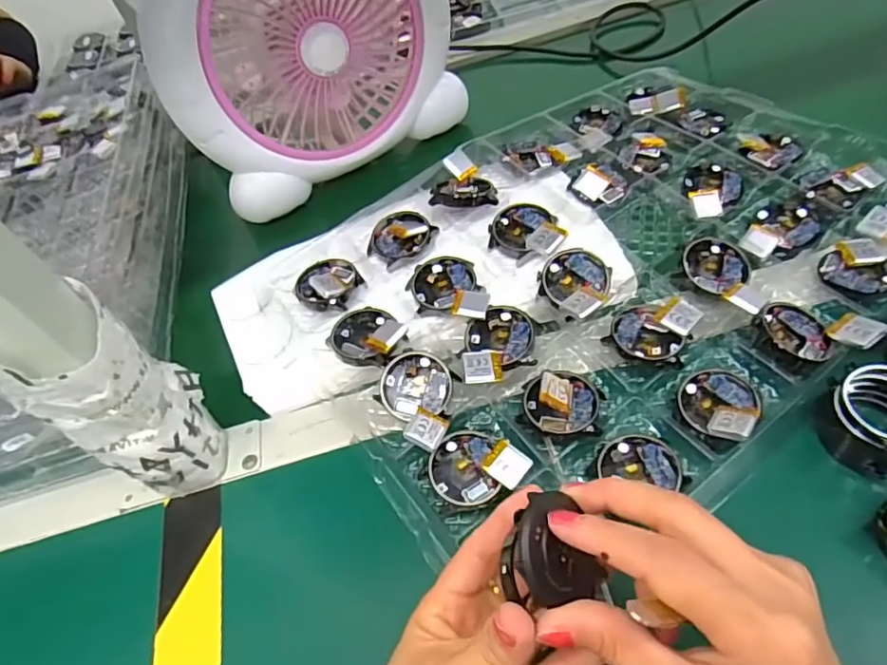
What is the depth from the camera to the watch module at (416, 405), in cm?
35.7
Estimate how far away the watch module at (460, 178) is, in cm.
44.9
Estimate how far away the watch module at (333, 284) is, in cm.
41.6
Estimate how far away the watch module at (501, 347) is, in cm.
37.2
